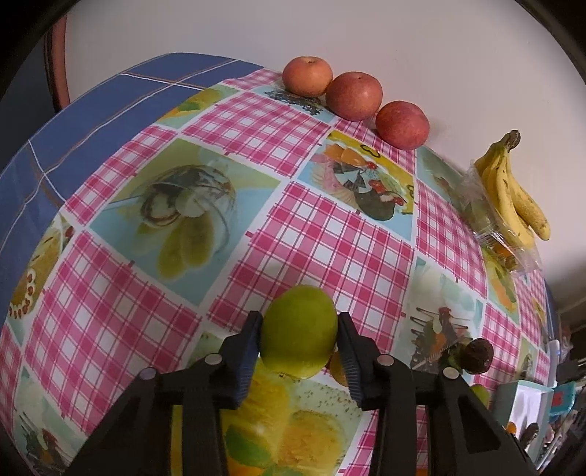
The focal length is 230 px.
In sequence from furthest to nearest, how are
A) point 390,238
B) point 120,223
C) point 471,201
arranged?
point 471,201 → point 390,238 → point 120,223

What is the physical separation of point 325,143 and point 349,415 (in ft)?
0.772

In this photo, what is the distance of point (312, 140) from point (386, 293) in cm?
16.1

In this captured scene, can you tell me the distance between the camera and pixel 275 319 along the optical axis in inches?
3.96

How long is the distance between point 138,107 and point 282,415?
33.9 centimetres

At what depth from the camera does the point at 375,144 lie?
245 millimetres

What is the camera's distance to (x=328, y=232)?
162 millimetres

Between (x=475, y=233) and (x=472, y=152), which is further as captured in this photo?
(x=472, y=152)

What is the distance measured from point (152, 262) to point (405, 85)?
39.8cm

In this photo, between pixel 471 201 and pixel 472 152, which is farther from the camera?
pixel 472 152

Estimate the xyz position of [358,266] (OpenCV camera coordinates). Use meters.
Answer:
(0.045, 0.006, 0.158)

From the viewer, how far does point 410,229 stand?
7.36 inches

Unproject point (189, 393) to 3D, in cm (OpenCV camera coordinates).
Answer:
(-3.5, 4.4, 5.7)

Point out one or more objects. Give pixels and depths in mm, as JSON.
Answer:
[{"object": "small green fruit", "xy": [299, 322], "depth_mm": 97}]

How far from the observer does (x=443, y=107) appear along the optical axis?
0.792 feet

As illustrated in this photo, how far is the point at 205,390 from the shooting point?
6.0 centimetres

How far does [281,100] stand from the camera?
0.769 feet

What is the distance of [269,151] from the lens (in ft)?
0.596
